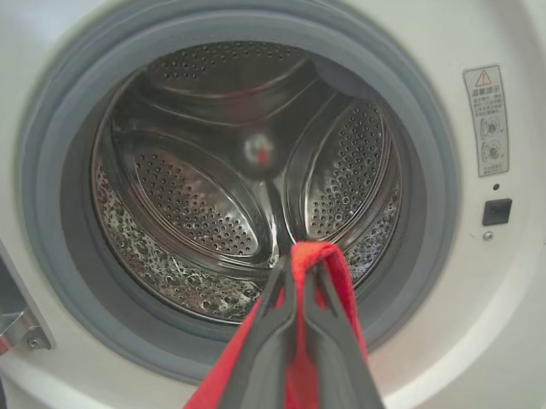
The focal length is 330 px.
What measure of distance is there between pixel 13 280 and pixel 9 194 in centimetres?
7.0

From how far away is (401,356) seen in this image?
28.8 cm

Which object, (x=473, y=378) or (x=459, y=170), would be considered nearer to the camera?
(x=459, y=170)

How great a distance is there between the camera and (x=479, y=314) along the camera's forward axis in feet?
0.858

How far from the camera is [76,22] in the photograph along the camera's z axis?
7.87 inches

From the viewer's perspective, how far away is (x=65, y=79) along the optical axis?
8.24 inches

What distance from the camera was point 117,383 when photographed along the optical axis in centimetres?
28.6

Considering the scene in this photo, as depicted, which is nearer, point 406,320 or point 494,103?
point 494,103

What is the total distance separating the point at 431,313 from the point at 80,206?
12.07 inches

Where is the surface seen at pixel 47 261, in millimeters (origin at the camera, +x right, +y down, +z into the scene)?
(-163, 42, 244)

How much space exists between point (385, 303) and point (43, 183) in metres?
0.274

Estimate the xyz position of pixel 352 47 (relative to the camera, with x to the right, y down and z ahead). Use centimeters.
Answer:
(5.1, -10.1, 21.5)

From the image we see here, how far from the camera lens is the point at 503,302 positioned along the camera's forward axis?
0.830 feet

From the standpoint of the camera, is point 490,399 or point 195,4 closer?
point 195,4

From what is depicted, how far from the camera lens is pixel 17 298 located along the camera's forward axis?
257mm

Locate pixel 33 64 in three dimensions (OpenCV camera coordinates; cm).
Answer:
(-14.0, -8.2, 20.4)

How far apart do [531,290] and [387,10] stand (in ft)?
0.786

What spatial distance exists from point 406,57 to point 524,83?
74 mm

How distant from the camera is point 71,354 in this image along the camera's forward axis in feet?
0.904

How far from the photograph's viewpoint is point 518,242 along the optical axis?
238 mm

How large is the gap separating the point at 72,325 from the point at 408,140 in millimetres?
298
